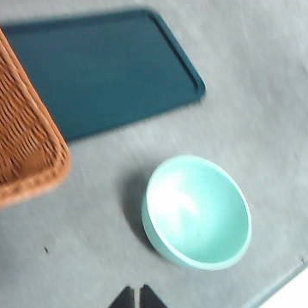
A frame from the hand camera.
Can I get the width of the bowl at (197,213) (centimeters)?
Approximately 12.3 centimeters.
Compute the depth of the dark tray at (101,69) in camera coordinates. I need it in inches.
Depth: 18.9 inches.
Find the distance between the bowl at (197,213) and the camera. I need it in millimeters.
The bowl at (197,213) sits about 458 millimeters away.
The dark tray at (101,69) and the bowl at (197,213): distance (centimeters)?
Approximately 21.1 centimeters.
